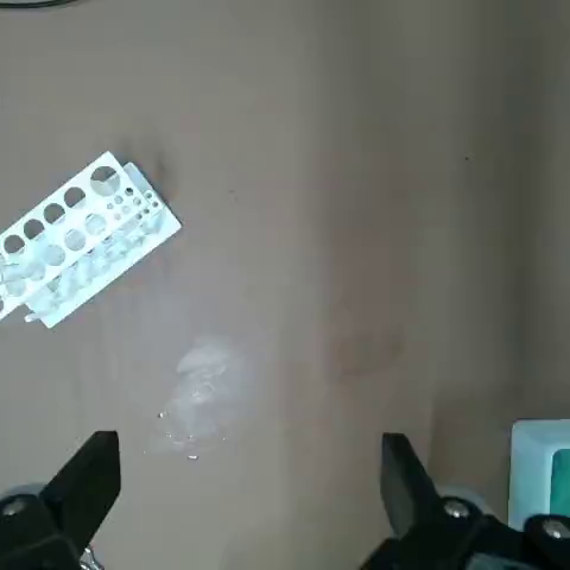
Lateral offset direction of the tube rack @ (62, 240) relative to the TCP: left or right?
left
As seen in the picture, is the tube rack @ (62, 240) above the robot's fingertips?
yes
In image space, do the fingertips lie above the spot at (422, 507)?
yes
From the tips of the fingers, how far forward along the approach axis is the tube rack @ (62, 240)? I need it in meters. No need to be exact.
0.34
